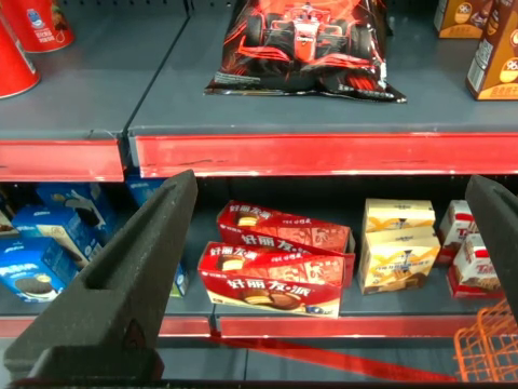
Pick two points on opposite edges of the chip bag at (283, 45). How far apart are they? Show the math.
Real size ≈ 16.8 cm
Opposite edges: (223, 43), (385, 51)
Size in pixels = √((385 - 223)² + (51 - 43)²) = 162 px
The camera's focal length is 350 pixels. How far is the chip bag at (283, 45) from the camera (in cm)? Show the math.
Depth = focal length · real size / size in pixels = 350 · 16.8 / 162 = 36.3 cm
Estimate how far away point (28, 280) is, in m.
0.611
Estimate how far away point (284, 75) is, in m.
0.363
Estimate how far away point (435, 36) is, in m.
0.502
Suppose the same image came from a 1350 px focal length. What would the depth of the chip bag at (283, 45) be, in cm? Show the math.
Depth = focal length · real size / size in pixels = 1350 · 16.8 / 162 = 140.0 cm
